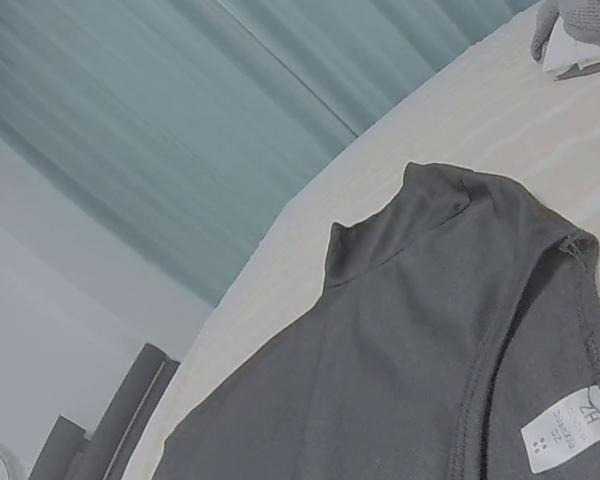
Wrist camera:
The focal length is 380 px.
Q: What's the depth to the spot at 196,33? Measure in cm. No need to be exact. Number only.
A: 173
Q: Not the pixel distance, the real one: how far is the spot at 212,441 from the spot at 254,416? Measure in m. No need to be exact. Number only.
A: 0.10
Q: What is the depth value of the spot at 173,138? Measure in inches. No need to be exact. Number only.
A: 82
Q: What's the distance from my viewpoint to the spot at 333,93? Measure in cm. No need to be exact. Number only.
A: 164
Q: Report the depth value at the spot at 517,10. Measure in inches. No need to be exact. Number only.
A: 46
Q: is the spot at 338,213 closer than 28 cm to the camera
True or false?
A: False.
